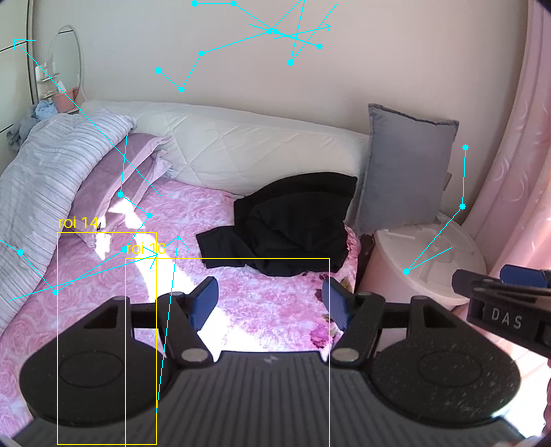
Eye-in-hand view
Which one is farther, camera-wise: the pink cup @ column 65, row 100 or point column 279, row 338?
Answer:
pink cup @ column 65, row 100
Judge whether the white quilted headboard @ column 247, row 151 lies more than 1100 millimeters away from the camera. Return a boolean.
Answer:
false
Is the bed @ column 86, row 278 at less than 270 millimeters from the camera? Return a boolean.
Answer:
false
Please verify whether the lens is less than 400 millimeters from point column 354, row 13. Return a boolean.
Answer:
false
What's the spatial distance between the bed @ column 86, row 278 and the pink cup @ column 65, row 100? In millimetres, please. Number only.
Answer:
1262
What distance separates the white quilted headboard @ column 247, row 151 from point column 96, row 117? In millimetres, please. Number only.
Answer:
569
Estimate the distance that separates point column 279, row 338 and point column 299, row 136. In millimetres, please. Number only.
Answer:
611
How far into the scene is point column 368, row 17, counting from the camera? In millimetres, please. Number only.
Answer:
626
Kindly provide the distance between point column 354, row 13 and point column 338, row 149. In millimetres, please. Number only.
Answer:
511
